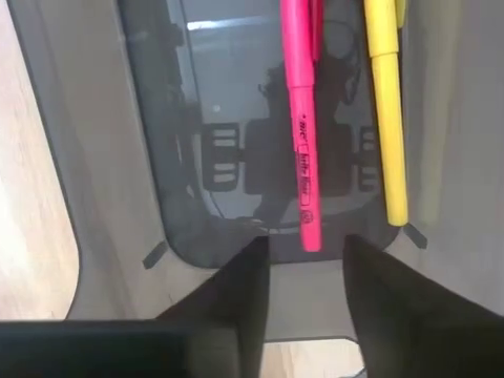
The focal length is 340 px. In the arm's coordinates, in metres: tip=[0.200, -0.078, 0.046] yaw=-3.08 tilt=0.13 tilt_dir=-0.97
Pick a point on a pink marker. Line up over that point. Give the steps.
Pink marker: pixel (295, 20)
Going straight down, the gripper lands at: (305, 198)
Error right in the picture ~ -0.004 m
Error up in the picture ~ 0.073 m
Picture right, in the arm's axes = (cos(yaw), sin(yaw)) = (cos(-3.08), sin(-3.08)) = (-0.998, -0.062)
Picture up, in the arm's axes = (-sin(yaw), cos(yaw)) = (0.062, -0.998)
Move = error right * picture right + error up * picture up = -0.004 * (-0.998, -0.062) + 0.073 * (0.062, -0.998) = (0.009, -0.073) m
Target = tip + move = (0.200, -0.078) + (0.009, -0.073) = (0.209, -0.151) m
Distance to move = sqrt(0.009**2 + (-0.073)**2) = 0.074 m
Lined up before the move (within 0.02 m)? 0.074 >= 0.02, so no
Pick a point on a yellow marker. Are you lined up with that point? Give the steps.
Yellow marker: pixel (381, 16)
Going straight down, the gripper lands at: (305, 198)
Error right in the picture ~ 0.029 m
Error up in the picture ~ 0.078 m
Picture right, in the arm's axes = (cos(yaw), sin(yaw)) = (cos(-3.08), sin(-3.08)) = (-0.998, -0.062)
Picture up, in the arm's axes = (-sin(yaw), cos(yaw)) = (0.062, -0.998)
Move = error right * picture right + error up * picture up = 0.029 * (-0.998, -0.062) + 0.078 * (0.062, -0.998) = (-0.024, -0.080) m
Target = tip + move = (0.200, -0.078) + (-0.024, -0.080) = (0.176, -0.158) m
Distance to move = sqrt((-0.024)**2 + (-0.080)**2) = 0.084 m
Lined up (within 0.02 m)? 0.084 >= 0.02, so no
